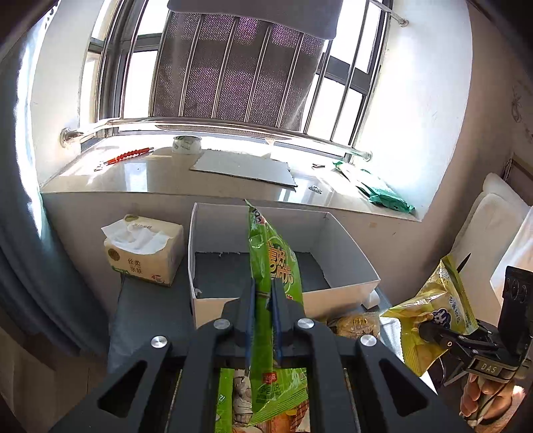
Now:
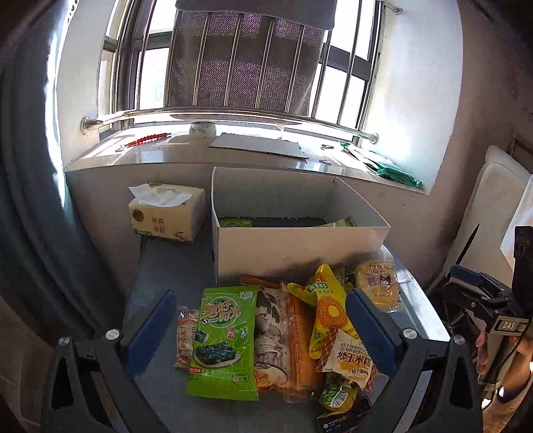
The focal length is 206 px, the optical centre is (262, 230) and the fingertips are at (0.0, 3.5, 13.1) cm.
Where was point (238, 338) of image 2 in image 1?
[217, 401]
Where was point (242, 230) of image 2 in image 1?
[217, 300]
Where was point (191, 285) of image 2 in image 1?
[171, 335]
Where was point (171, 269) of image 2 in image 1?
[150, 315]
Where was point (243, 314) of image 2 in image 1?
[221, 377]
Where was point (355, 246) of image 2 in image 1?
[340, 301]
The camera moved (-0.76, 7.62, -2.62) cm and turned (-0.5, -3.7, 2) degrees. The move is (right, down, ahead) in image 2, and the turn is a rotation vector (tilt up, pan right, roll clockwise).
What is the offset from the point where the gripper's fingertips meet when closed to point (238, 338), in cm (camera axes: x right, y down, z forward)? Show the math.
Same point in image 1: (217, 401)
Lens distortion: too large to triangulate
Depth ~ 20.1 cm
Right of the camera ~ -2.6 cm
Down from the camera ~ 11.7 cm
Offset = (right, down, depth) - fingertips = (-2.6, 11.7, 20.1) - (0.0, 3.5, 13.1) = (-2.6, 8.2, 7.0) cm
Between the fingers? no
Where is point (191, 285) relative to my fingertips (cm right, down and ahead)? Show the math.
Same point in image 1: (171, 335)
Lens distortion: too large to triangulate
Depth ~ 29.8 cm
Right of the camera ~ -11.1 cm
Down from the camera ~ 8.5 cm
Offset = (right, down, depth) - fingertips = (-11.1, 8.5, 29.8) - (0.0, 3.5, 13.1) = (-11.1, 5.0, 16.7) cm
Between the fingers? no
